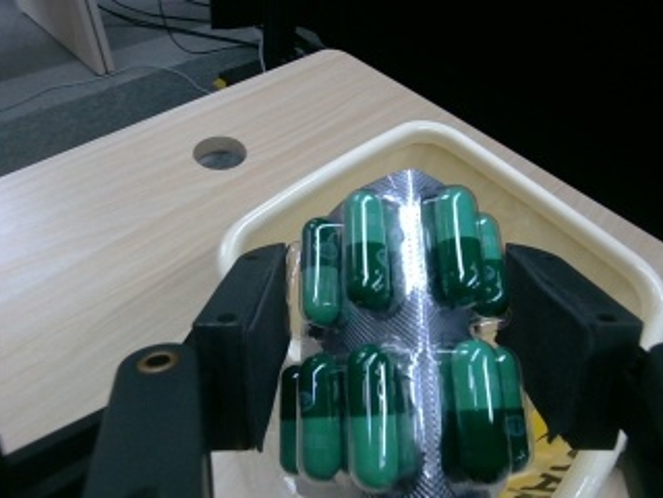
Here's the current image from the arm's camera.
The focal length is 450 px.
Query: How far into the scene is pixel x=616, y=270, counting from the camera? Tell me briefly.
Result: It's 210 mm away.
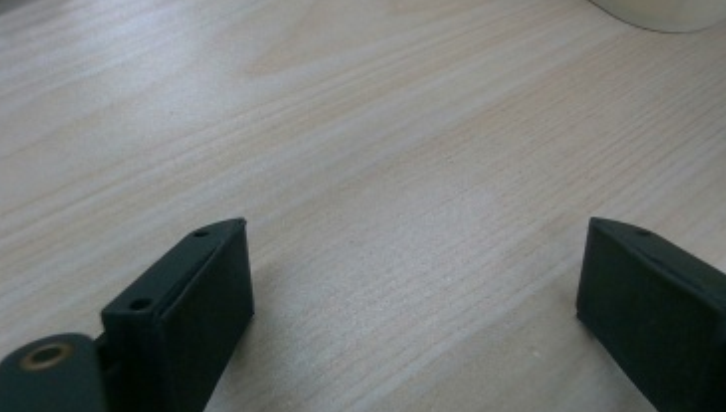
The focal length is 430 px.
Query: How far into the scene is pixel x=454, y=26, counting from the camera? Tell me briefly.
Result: It's 153 mm away.
